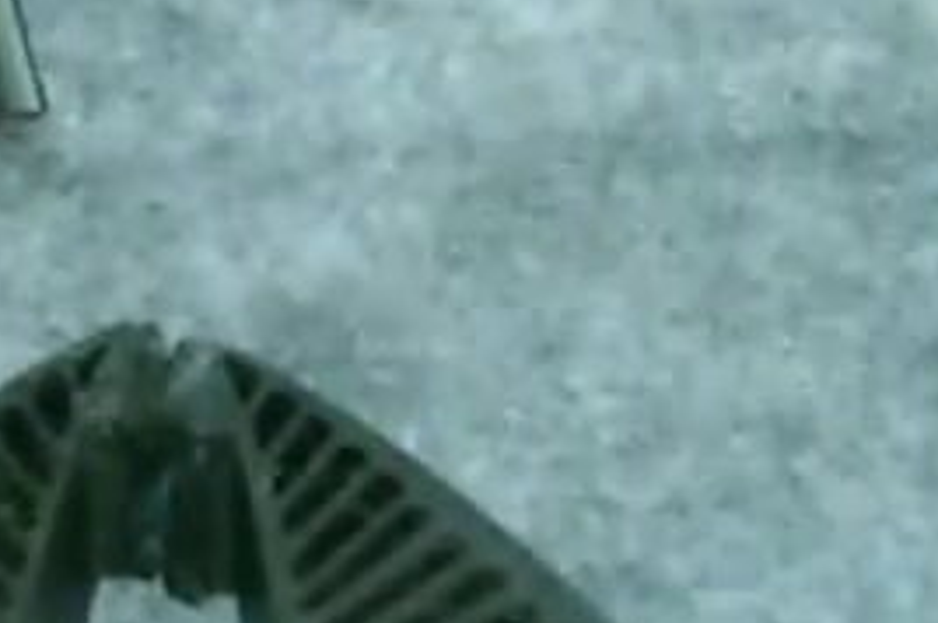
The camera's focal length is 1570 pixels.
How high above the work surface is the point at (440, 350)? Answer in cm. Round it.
0 cm
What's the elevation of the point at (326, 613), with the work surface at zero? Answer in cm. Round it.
5 cm
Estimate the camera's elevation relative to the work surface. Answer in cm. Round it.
14 cm
